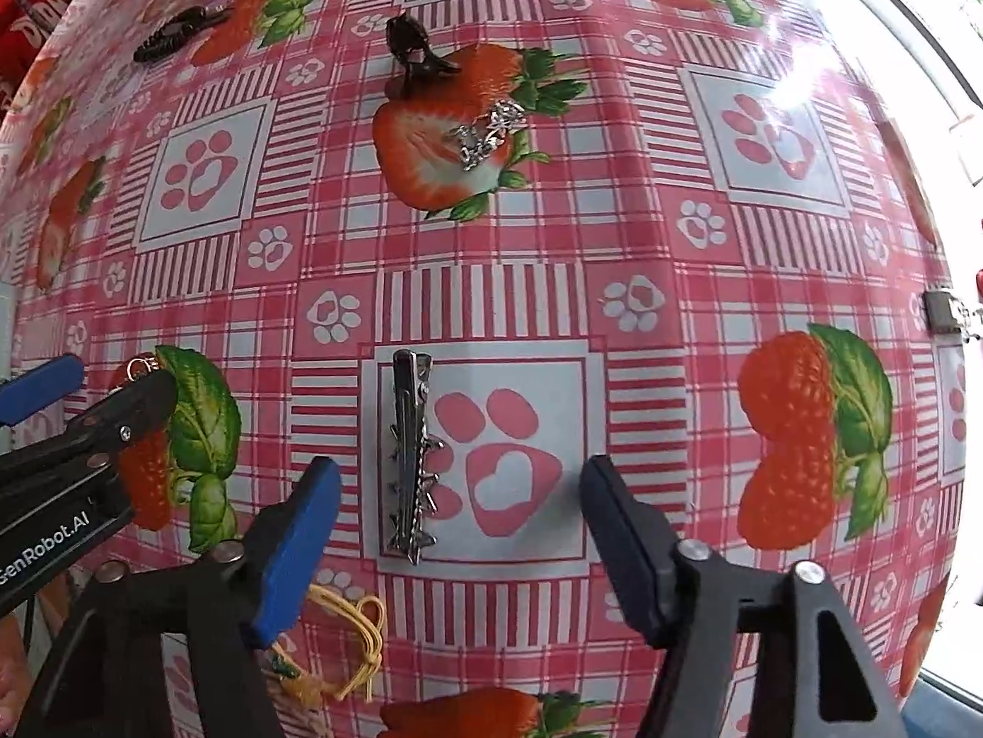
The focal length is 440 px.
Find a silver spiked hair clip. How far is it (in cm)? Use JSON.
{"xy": [409, 458], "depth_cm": 12.5}
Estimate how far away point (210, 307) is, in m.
0.151
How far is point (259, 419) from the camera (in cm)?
14.1
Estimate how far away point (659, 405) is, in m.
0.123
